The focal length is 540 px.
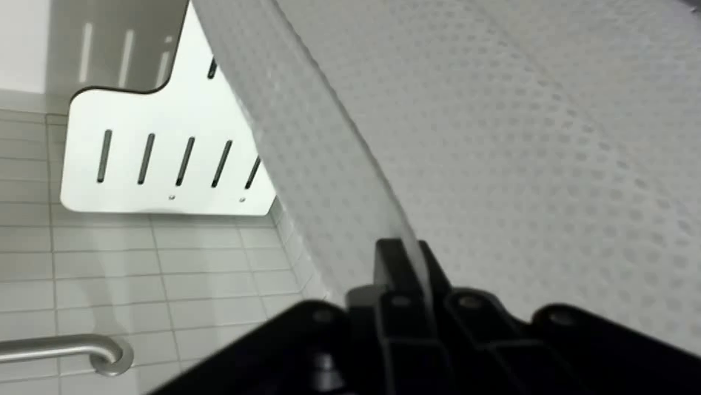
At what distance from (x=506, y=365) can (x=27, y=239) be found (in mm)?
1225

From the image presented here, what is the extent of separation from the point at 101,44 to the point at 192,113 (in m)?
0.438

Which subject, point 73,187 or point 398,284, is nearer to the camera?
point 398,284

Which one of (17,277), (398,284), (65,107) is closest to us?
(398,284)

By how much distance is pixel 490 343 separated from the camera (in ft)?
0.351

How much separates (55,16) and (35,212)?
475 millimetres

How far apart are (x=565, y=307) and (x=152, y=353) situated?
3.529 feet

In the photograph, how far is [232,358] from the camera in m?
0.101

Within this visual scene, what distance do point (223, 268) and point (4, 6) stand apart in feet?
2.557

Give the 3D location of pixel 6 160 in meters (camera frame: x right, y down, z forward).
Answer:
(-0.798, -0.087, 1.207)

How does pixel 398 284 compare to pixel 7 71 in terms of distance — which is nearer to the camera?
pixel 398 284

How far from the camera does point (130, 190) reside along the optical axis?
1.196 m

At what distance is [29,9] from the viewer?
1225 mm

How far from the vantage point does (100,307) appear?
3.517 ft

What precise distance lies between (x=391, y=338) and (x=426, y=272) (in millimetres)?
42

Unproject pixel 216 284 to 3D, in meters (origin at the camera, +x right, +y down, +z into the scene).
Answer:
(-0.316, 0.206, 1.252)

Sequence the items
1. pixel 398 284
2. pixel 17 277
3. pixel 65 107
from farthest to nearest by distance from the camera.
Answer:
pixel 65 107, pixel 17 277, pixel 398 284

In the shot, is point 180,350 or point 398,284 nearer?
point 398,284

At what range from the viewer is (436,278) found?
0.142 m

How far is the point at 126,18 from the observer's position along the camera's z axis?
1.334 m

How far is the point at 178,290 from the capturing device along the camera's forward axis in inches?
46.84

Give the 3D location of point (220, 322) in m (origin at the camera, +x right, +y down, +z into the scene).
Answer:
(-0.290, 0.280, 1.183)

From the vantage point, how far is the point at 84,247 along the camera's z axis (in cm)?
114.9
